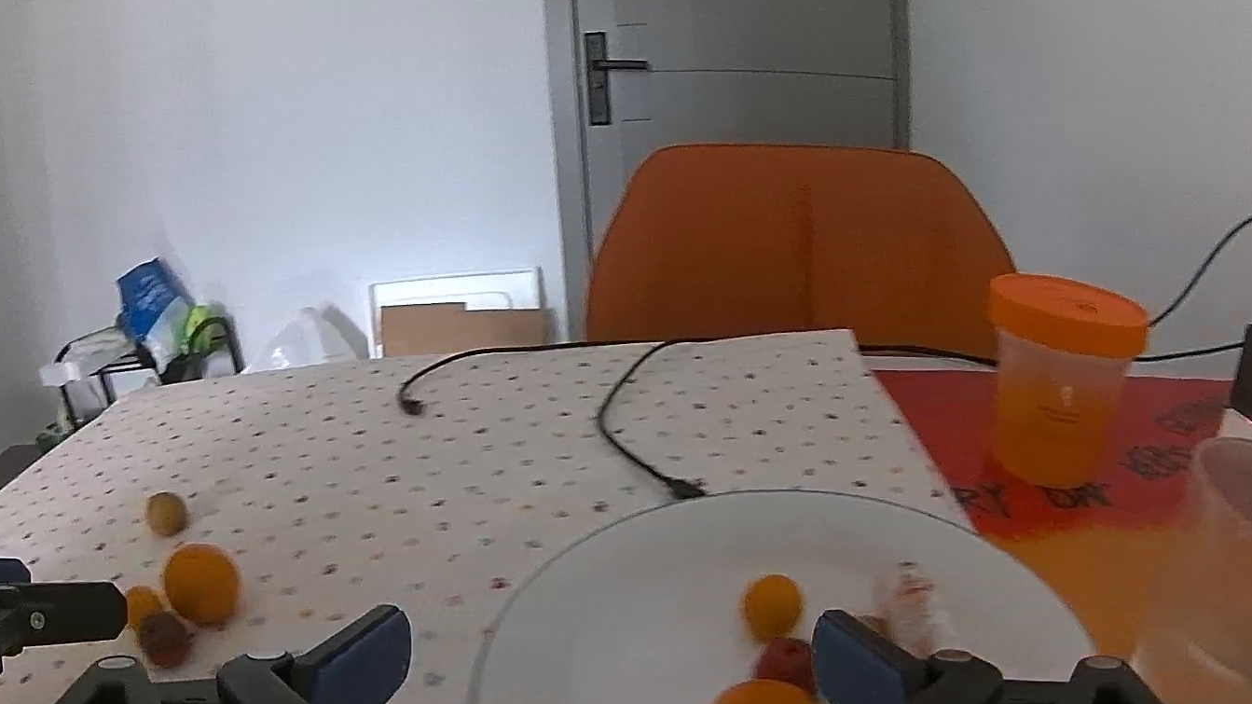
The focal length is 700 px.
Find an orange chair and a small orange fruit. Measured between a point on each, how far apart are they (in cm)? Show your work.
Orange chair: at (793, 254), depth ~ 70.9 cm
Small orange fruit: at (772, 605), depth ~ 23.7 cm
Offset in the image plane ~ 30.0 cm
Depth offset = 70.9 - 23.7 = 47.2 cm
Straight-line distance = sqrt(offset in the image plane**2 + depth offset**2) = sqrt(30.0**2 + 47.2**2) = 55.9 cm
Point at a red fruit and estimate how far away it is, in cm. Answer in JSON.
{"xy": [786, 661], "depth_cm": 21.8}
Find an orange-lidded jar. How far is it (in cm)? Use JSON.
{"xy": [1059, 384], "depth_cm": 31.5}
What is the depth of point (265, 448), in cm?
43.8
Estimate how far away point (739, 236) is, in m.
0.696
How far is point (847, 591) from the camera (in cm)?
25.8
